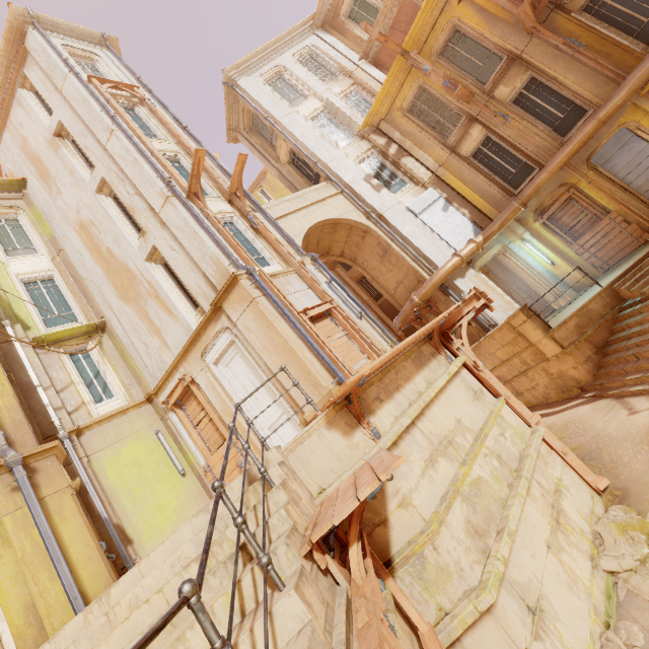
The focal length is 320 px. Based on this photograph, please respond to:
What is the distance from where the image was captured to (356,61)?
17.6m

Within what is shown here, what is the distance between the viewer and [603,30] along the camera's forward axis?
34.5 ft

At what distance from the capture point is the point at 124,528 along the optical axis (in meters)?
8.70

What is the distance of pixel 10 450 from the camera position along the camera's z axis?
19.3 feet

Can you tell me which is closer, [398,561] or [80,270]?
[398,561]

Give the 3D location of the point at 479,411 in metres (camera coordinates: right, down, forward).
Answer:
(3.31, 1.86, 6.95)

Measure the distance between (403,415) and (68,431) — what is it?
31.3ft

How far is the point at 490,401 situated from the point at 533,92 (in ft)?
41.5

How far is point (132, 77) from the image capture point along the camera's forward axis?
14930 mm

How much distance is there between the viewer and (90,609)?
4.49 metres

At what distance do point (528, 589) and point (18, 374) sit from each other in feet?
44.4

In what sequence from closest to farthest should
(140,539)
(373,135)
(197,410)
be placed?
1. (140,539)
2. (197,410)
3. (373,135)

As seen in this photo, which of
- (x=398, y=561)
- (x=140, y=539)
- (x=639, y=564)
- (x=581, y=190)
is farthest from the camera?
(x=581, y=190)

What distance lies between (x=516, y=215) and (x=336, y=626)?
1436cm

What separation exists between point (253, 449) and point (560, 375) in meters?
10.4

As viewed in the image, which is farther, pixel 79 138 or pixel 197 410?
pixel 79 138

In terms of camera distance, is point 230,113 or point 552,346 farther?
point 230,113

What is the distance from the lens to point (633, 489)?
6.47m

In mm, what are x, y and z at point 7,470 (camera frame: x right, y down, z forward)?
(-5730, 2631, 5867)

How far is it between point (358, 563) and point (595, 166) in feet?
49.6

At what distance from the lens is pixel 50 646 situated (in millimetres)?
4402

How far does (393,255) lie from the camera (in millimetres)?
14508

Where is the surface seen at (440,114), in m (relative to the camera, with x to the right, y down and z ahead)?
(5.22, -9.47, 14.60)
